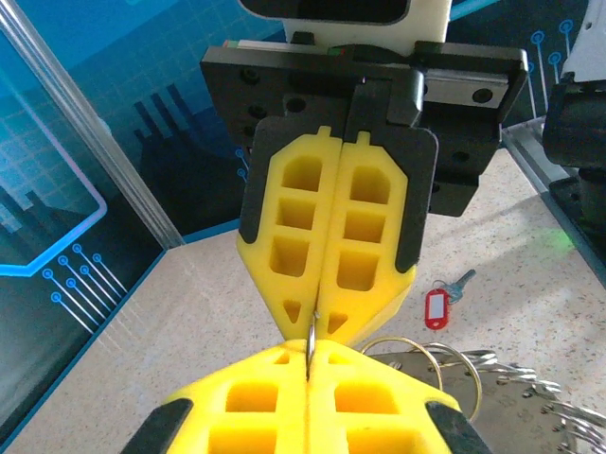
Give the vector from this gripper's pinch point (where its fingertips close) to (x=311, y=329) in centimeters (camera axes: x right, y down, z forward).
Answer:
(0.1, -0.8, 0.1)

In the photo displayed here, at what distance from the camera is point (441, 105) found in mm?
128

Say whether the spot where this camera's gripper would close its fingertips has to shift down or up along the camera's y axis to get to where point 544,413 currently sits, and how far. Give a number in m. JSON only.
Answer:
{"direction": "down", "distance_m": 0.083}

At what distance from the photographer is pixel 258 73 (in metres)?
0.115

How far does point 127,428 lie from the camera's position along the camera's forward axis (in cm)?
41.5

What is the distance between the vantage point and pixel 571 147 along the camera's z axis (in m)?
0.302

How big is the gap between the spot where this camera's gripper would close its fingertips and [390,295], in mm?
27

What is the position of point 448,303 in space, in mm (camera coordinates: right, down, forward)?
(145, 76, 365)

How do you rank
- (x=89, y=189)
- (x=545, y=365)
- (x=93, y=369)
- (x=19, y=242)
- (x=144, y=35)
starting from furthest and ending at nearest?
1. (x=89, y=189)
2. (x=144, y=35)
3. (x=19, y=242)
4. (x=93, y=369)
5. (x=545, y=365)

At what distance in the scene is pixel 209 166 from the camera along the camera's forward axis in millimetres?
775

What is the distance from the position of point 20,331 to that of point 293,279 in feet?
2.162

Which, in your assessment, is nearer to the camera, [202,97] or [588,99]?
[588,99]

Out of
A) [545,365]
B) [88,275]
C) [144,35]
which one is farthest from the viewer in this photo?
[88,275]

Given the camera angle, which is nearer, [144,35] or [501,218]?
[501,218]

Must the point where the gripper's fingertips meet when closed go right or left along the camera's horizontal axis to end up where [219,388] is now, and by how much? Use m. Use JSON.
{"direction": "left", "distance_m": 0.017}

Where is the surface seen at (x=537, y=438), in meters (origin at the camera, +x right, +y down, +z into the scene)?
(0.143, 0.130, 0.223)

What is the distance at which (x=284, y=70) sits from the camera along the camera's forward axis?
112 millimetres

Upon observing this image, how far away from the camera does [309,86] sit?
0.115 m

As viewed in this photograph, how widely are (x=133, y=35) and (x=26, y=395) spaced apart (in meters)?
0.620

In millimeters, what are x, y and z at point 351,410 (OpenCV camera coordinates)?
(10, 37, 74)

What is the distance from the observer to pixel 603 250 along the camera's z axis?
0.332 m

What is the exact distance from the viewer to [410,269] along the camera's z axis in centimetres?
9.6

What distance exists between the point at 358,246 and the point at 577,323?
0.293 meters

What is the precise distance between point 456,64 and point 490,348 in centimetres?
27.0

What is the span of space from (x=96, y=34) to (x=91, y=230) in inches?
14.40

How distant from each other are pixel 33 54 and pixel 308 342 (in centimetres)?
84.9

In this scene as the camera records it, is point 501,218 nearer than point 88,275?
Yes
